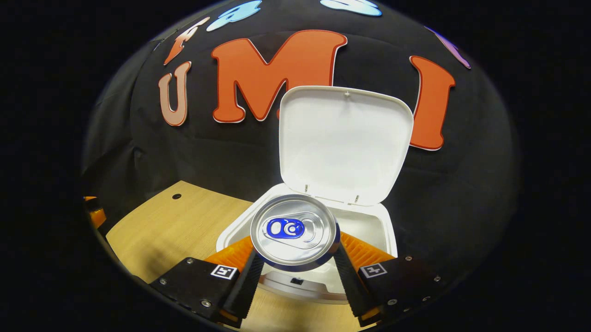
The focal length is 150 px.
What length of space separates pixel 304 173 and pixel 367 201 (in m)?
0.115

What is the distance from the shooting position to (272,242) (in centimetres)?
10.1

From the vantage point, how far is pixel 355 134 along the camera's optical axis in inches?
7.10

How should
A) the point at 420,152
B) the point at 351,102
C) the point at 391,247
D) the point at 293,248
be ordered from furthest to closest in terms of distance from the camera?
the point at 420,152 → the point at 351,102 → the point at 391,247 → the point at 293,248

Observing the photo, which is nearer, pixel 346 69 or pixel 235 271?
pixel 235 271

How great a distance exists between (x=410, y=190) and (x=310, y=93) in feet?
1.426

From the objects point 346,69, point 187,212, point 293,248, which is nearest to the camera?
point 293,248

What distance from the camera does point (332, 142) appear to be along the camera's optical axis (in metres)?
0.196

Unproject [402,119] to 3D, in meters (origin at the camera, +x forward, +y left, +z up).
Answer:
(0.143, -0.137, 0.075)

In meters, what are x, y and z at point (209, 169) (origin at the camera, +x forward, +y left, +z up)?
(0.514, 0.345, 0.002)

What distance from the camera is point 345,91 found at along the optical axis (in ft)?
0.508

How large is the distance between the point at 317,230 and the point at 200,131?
0.494 meters

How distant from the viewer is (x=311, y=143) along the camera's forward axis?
20.6 cm

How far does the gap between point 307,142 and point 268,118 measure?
180 millimetres

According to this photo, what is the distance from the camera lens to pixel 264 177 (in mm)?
464

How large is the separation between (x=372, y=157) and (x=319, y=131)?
83 millimetres

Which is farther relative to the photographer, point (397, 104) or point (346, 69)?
point (346, 69)

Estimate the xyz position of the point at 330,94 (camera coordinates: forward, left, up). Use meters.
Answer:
(0.165, -0.045, 0.111)

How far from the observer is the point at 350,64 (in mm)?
217

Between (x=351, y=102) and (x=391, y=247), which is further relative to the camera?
(x=351, y=102)

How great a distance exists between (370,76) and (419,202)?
0.472 m

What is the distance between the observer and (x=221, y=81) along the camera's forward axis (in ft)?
0.919

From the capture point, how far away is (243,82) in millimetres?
277
